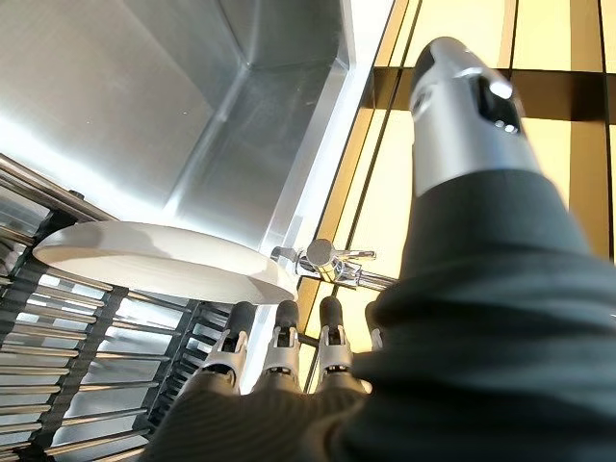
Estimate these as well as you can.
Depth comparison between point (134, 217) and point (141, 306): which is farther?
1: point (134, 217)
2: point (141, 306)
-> 1
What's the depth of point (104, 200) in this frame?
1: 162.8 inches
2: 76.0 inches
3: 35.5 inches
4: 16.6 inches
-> 4
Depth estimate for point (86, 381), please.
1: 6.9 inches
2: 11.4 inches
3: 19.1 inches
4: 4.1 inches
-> 2
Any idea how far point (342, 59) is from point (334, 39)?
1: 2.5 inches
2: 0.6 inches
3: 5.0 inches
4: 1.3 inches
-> 4
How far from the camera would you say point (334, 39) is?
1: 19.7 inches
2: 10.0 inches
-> 1
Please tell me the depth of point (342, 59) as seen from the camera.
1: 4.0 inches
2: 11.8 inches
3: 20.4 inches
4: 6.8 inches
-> 3
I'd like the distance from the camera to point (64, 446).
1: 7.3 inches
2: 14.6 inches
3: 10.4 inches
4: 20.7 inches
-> 3
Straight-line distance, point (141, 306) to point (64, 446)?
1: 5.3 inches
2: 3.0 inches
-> 1
